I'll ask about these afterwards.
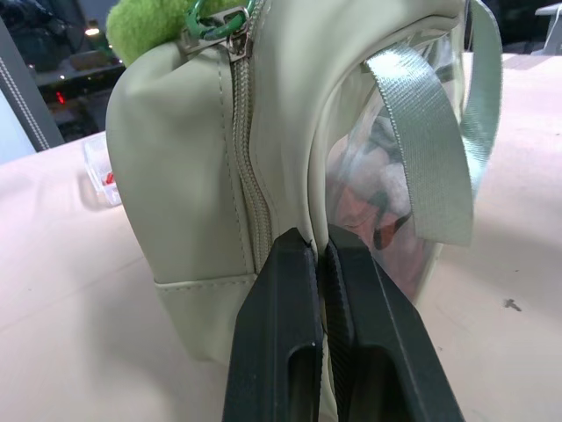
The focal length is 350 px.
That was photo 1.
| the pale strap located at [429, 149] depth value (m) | 0.099 |
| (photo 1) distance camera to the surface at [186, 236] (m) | 0.123 |
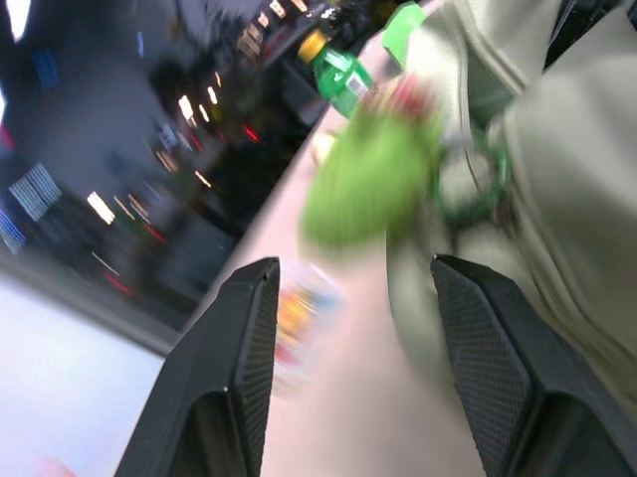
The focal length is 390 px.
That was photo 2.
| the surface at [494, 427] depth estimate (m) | 0.069 |
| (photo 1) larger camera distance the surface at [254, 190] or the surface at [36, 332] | surface at [36, 332] |
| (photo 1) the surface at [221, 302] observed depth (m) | 0.136 |
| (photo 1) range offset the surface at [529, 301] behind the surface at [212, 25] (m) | 0.093 |
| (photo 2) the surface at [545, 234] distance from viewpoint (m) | 0.092 |
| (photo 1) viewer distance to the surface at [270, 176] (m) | 0.100 |
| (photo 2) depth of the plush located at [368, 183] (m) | 0.103 |
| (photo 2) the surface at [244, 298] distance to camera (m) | 0.077 |
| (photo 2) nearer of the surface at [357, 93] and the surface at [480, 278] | surface at [480, 278] |
